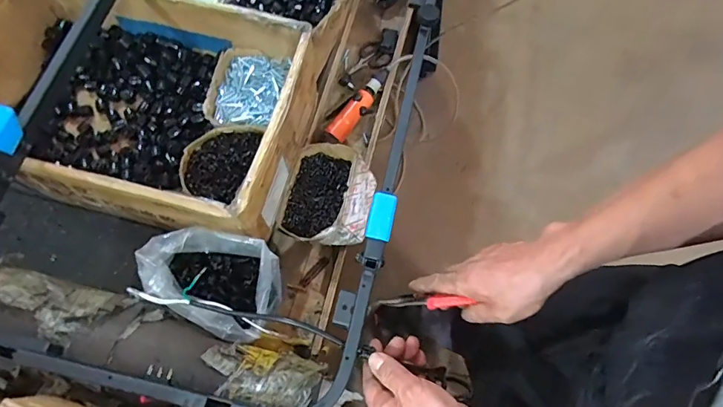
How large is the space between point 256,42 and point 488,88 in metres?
1.347

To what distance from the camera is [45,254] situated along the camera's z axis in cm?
73.7

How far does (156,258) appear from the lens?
0.586 m

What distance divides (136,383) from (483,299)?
0.377 m

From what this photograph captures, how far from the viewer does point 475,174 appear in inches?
62.78

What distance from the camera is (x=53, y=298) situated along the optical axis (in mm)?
532

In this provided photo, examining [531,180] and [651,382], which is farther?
[531,180]

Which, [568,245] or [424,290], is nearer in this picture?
[568,245]

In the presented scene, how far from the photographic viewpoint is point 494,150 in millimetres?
1620

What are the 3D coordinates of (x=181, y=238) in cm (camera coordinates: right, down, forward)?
(-24.3, 4.8, 59.5)

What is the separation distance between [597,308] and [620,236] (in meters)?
0.142

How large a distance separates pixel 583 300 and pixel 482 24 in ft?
4.599

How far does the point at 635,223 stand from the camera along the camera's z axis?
0.412 meters

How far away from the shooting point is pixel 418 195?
4.806 feet

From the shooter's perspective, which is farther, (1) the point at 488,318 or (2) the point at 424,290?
(2) the point at 424,290

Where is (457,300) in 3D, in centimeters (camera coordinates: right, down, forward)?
(11.0, 11.1, 50.4)

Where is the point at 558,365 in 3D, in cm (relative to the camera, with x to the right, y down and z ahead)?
(24.0, 19.7, 53.7)

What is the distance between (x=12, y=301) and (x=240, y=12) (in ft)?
1.678

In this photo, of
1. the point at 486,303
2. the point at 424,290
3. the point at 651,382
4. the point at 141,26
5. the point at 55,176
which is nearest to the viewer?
the point at 651,382

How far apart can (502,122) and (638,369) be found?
1382 millimetres

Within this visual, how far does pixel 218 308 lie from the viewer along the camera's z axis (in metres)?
0.540

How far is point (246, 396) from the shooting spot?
490 millimetres

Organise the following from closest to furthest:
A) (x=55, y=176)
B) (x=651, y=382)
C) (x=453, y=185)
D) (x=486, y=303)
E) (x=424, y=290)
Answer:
(x=651, y=382)
(x=486, y=303)
(x=424, y=290)
(x=55, y=176)
(x=453, y=185)
